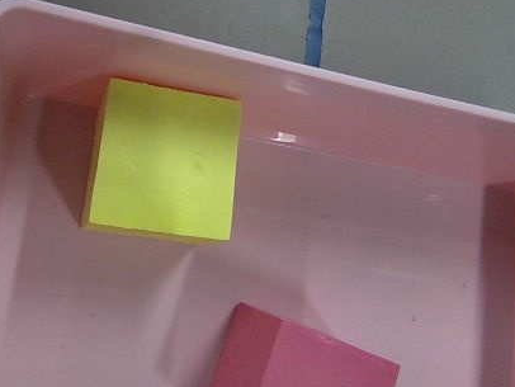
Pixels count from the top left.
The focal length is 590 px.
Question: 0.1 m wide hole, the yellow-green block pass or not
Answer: yes

